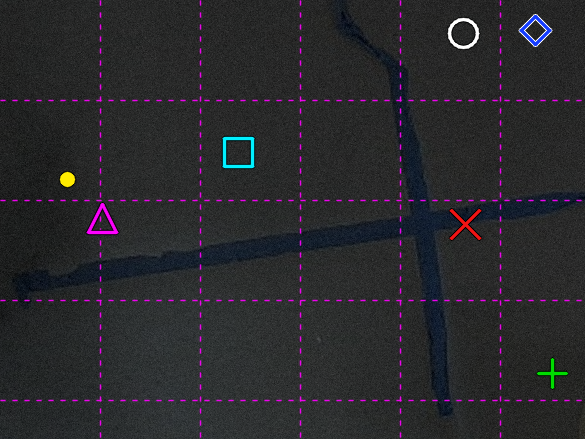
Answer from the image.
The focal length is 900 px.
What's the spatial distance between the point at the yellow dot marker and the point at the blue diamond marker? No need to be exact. Approx. 242 mm.
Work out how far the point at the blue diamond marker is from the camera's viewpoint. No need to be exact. Approx. 438 mm.
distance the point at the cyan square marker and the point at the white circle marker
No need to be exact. Approx. 125 mm.
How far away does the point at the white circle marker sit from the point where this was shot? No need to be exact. Approx. 442 mm.
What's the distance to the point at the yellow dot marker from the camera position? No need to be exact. Approx. 470 mm.
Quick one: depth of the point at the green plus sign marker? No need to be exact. Approx. 448 mm.
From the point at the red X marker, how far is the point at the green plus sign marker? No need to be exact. Approx. 91 mm.
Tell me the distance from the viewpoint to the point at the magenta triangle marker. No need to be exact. Approx. 469 mm.
